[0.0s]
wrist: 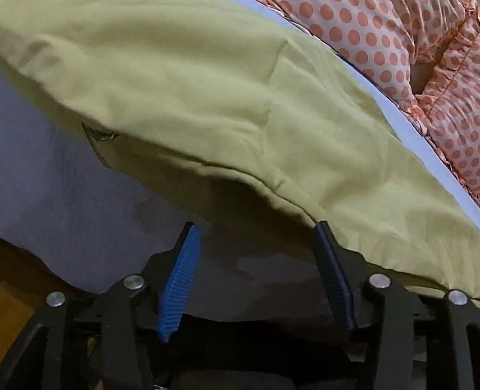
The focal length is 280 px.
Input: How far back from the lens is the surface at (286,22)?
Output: 39.2 centimetres
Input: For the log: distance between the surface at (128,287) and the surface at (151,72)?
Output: 9.7 centimetres
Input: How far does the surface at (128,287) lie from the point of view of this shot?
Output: 7.6 centimetres
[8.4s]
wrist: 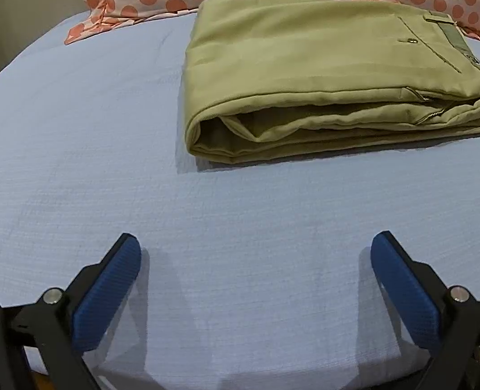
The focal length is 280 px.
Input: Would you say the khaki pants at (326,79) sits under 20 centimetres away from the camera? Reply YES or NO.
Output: YES
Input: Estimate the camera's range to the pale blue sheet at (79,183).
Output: 14.8 centimetres
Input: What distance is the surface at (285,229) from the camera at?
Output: 12.7 centimetres
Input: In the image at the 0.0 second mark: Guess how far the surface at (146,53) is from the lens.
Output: 12.1 centimetres
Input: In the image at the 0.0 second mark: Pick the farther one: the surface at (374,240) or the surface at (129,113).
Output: The surface at (374,240)
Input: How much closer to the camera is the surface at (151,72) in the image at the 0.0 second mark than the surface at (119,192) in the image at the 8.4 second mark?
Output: 2.5 centimetres
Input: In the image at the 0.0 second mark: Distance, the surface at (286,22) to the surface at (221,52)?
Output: 32.5 centimetres
